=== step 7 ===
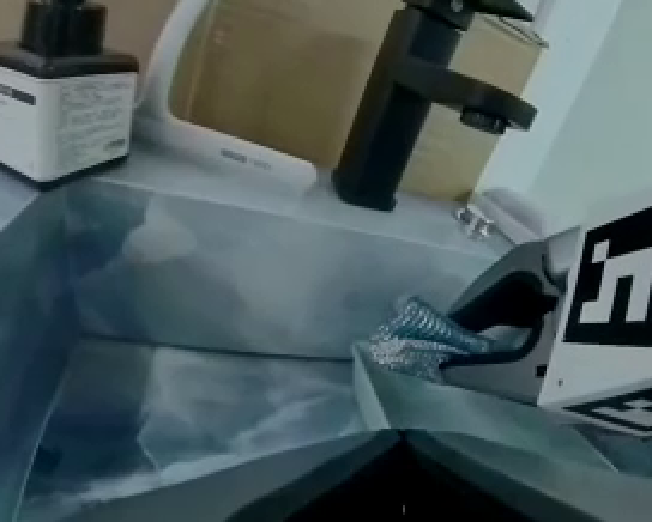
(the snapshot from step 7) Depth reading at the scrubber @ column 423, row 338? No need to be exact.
~24 cm

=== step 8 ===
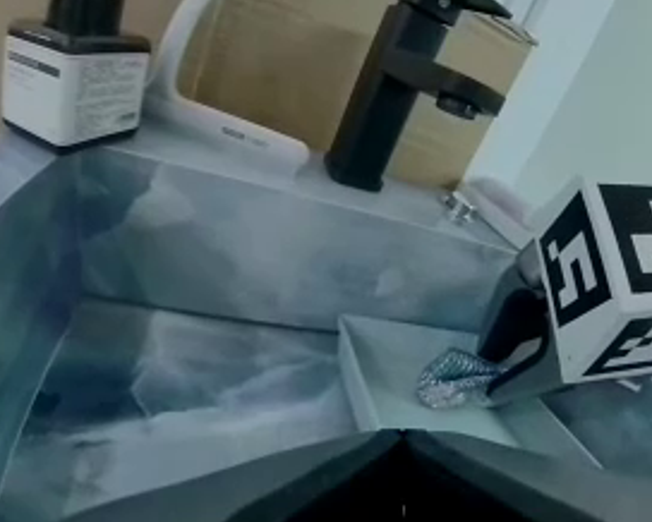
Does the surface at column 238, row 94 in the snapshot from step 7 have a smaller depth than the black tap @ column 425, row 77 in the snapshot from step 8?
no

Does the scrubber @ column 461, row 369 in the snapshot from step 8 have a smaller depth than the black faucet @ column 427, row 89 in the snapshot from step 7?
no

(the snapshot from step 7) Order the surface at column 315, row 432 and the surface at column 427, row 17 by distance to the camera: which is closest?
the surface at column 427, row 17

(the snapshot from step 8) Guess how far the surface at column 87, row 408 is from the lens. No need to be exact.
~21 cm

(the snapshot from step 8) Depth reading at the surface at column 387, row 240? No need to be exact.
~29 cm

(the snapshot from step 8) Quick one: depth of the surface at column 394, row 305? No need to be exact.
~33 cm

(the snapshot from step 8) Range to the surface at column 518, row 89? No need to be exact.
~37 cm

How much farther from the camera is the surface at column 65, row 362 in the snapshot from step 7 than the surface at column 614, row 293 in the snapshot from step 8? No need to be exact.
13 cm

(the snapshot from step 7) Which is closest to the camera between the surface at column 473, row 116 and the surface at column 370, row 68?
the surface at column 473, row 116

